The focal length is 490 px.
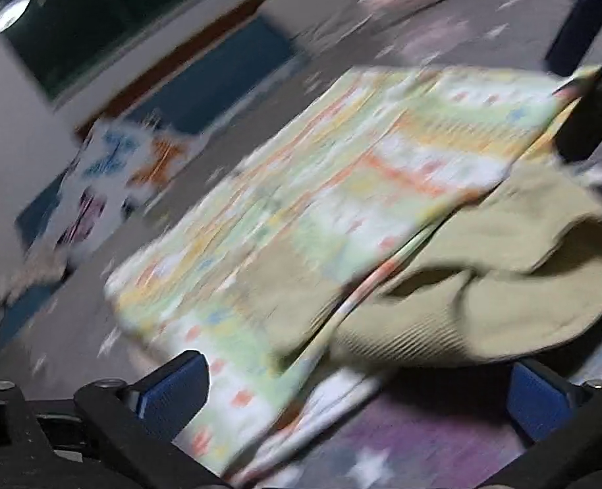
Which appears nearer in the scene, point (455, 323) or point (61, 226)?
point (455, 323)

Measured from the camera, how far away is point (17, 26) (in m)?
2.173

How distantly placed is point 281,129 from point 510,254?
0.398 meters

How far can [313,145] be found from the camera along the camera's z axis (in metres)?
0.431

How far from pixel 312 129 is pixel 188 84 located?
5.317ft

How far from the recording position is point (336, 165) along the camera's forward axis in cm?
36.6

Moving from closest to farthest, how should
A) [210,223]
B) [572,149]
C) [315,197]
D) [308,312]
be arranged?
[572,149] < [308,312] < [315,197] < [210,223]

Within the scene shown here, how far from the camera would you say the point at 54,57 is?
2316 mm

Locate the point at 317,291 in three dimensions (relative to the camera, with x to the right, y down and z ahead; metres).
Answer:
(0.007, 0.022, 0.228)

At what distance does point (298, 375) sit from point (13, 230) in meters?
1.996

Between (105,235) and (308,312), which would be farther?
(105,235)

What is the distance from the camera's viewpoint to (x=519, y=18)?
402 mm

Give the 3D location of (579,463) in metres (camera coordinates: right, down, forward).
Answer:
(0.045, 0.036, 0.065)

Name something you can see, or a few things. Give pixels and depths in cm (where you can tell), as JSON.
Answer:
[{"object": "hood", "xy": [517, 283], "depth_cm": 15.2}, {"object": "shirt", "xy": [325, 197]}]

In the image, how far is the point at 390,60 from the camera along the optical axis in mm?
505

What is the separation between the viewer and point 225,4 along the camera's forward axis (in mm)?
2513

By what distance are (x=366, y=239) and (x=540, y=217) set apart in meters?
0.094

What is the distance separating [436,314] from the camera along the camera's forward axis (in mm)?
153
